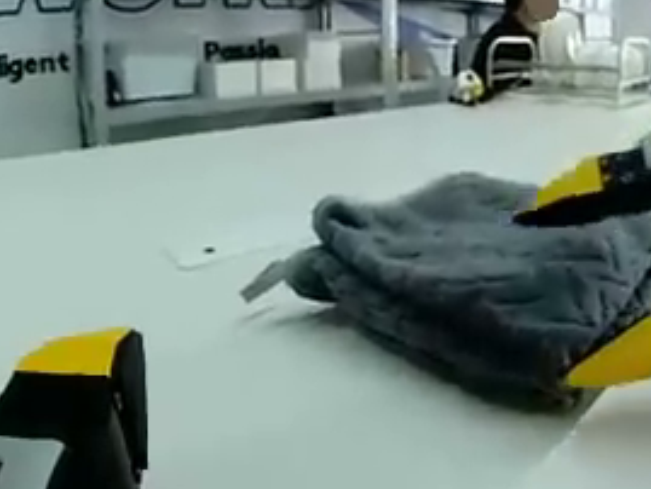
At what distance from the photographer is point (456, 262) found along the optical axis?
24.7 cm

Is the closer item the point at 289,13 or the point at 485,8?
the point at 289,13

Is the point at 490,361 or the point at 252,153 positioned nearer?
the point at 490,361

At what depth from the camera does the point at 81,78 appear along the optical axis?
2.254 metres

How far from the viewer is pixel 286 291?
0.339 metres

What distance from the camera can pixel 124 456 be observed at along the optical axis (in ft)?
0.293

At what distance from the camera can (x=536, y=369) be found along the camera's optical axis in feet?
0.643

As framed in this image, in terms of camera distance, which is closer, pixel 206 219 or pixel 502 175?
pixel 206 219

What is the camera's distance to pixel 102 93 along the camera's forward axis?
1.808 metres

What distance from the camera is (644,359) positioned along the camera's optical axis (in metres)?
0.166

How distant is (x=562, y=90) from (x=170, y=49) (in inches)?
78.95

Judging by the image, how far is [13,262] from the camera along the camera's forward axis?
1.234ft

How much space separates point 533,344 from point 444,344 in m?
0.046

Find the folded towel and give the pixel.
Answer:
(458,272)

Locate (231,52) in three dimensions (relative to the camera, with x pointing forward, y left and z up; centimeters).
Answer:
(267.8, 55.2, 103.1)

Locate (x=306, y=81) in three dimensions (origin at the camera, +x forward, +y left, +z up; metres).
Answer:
(2.593, 0.114, 0.844)

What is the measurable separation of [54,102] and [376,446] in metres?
2.538

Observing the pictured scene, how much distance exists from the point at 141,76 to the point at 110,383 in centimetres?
230.7
